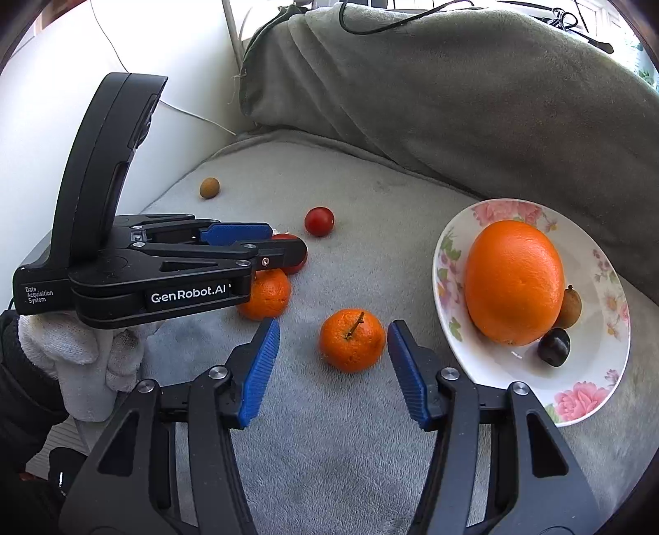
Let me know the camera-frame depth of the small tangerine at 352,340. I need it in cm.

About 12.5 centimetres.

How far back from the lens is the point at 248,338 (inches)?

6.3 inches from the camera.

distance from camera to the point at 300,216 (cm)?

Its depth is about 23.6 centimetres.

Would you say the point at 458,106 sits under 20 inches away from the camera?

yep

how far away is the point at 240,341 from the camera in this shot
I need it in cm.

Approximately 15.9 centimetres.

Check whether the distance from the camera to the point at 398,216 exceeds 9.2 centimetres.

yep

